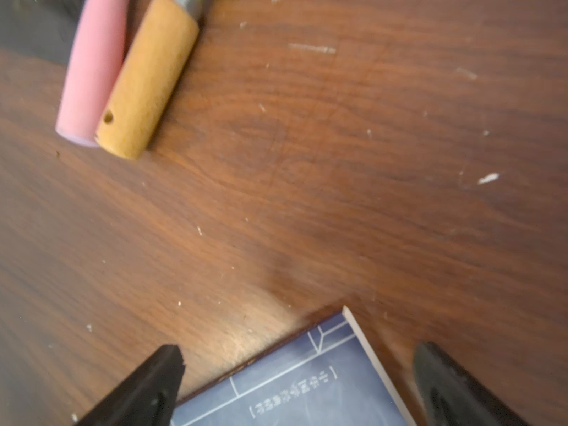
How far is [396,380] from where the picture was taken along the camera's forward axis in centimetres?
9.9

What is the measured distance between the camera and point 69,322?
0.18 m

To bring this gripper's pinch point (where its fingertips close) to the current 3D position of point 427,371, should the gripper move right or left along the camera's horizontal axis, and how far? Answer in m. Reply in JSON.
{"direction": "right", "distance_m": 0.050}

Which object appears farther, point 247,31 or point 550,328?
point 247,31

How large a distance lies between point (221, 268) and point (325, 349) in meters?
0.07

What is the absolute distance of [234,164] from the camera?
0.13 meters

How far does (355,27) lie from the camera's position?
0.11 meters

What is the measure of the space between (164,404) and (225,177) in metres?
0.10

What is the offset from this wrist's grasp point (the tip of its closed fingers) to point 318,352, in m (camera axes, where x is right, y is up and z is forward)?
(0.015, -0.008, 0.014)

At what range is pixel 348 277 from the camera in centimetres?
10.8

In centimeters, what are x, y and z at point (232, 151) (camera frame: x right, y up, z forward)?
(-2.8, 3.2, 13.1)

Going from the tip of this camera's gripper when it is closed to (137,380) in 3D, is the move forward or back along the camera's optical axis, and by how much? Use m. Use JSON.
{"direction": "back", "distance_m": 0.023}

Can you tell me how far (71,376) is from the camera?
174 millimetres

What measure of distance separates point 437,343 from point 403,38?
0.392 feet

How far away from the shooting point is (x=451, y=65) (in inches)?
3.78

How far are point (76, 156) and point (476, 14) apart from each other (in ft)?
0.82

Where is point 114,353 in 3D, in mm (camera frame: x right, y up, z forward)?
(-113, -88, 159)

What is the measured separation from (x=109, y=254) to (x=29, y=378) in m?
0.13

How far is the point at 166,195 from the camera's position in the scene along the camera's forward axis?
14.8 centimetres

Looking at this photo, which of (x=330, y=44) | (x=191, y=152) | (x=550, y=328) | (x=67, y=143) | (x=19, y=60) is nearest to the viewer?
(x=550, y=328)

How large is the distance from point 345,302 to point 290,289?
0.03 meters

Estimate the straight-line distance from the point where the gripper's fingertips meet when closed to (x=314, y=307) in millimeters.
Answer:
24

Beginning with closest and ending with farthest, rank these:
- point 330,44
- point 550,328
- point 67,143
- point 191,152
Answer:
point 550,328, point 330,44, point 191,152, point 67,143

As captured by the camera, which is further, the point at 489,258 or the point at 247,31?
the point at 247,31

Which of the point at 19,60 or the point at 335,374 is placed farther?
the point at 19,60

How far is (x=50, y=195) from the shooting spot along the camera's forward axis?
0.19m

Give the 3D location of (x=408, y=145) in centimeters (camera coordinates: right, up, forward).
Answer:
(5.3, 2.7, 10.1)
